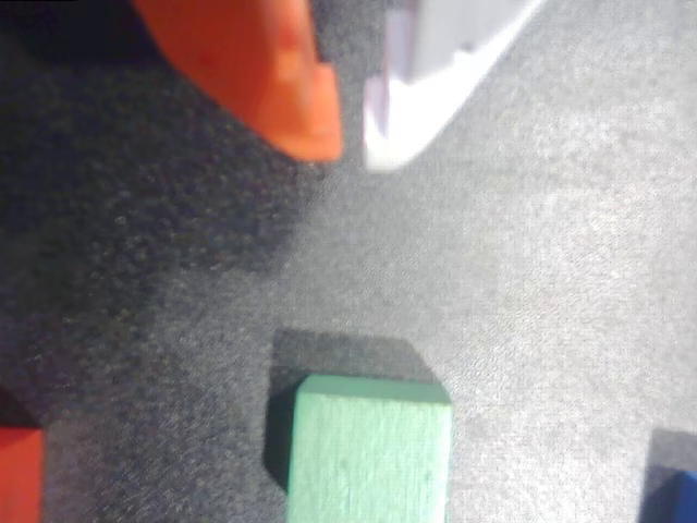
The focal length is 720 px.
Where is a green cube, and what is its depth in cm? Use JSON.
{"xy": [371, 438], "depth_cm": 13.5}
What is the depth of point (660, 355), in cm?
16.4
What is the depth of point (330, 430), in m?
0.135
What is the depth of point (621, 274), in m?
0.165
